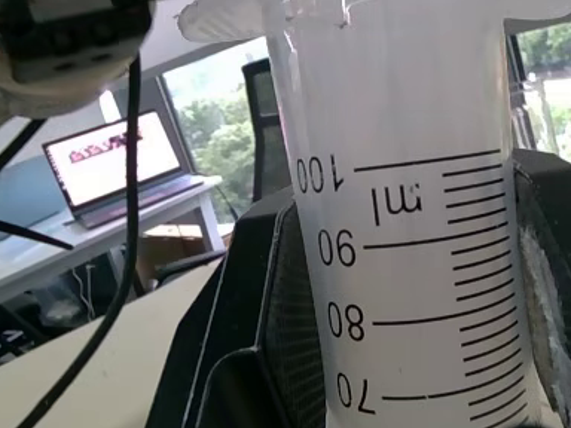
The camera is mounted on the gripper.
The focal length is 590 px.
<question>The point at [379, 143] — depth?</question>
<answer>Approximately 8 cm.</answer>
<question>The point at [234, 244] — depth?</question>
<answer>Approximately 8 cm.</answer>
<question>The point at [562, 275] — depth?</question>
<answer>Approximately 7 cm.</answer>
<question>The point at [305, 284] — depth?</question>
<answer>Approximately 9 cm.</answer>
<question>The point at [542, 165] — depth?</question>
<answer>Approximately 8 cm.</answer>
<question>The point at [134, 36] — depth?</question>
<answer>Approximately 16 cm.</answer>
